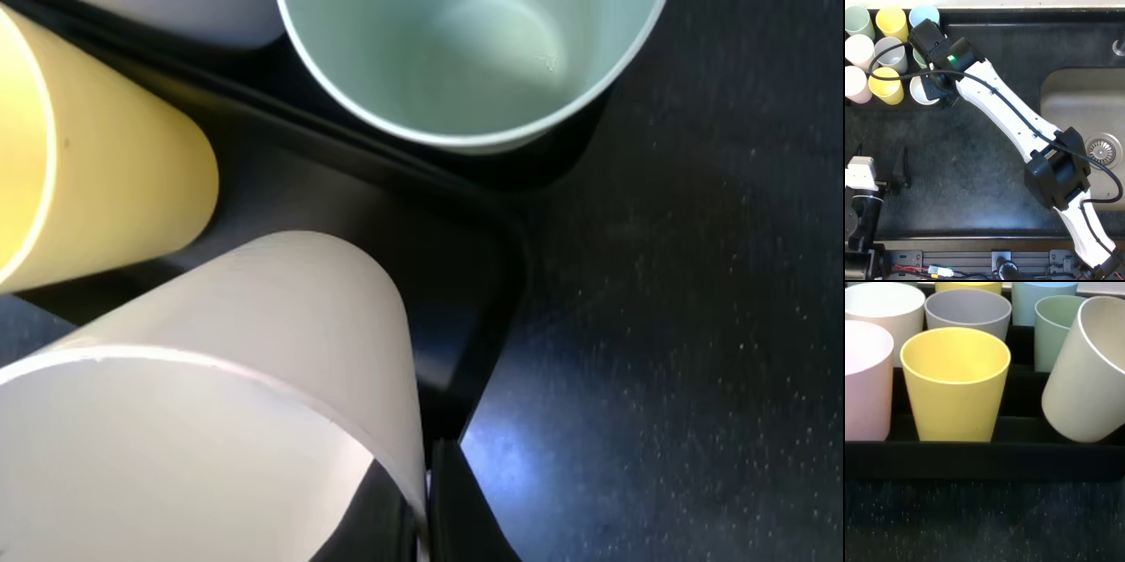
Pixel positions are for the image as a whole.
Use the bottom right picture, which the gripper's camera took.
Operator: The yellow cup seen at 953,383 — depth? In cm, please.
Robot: 25.5 cm or so.
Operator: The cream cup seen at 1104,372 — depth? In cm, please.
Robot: 23.8 cm or so.
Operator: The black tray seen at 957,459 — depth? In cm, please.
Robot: 28.5 cm or so.
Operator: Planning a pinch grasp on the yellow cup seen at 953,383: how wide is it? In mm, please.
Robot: 70 mm
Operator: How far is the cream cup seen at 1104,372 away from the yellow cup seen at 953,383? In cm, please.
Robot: That's roughly 9.7 cm.
